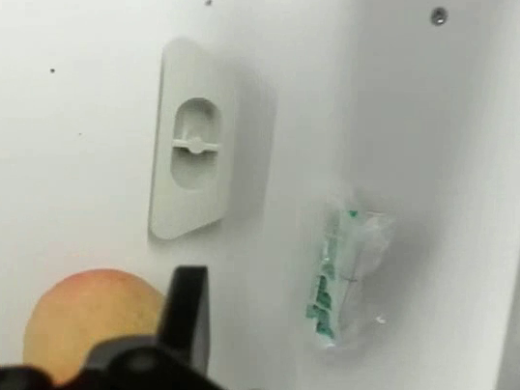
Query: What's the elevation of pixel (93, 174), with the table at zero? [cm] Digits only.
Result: 0.0
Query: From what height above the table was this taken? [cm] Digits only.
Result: 33.6
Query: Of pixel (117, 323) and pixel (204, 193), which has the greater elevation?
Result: pixel (117, 323)
